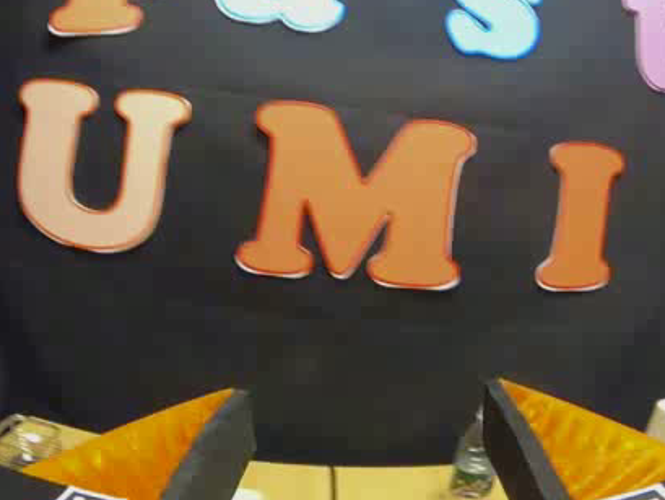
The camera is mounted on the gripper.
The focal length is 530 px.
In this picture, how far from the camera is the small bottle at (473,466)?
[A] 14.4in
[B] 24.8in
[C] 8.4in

[B]

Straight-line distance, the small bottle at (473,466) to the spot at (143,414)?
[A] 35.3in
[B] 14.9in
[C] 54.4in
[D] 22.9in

[D]

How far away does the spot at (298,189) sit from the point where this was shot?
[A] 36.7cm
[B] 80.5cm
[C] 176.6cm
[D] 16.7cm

[B]

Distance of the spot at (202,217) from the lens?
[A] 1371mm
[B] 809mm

[B]

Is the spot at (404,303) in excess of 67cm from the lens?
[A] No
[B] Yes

[B]

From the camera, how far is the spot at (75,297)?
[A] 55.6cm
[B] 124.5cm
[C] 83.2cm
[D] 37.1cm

[C]

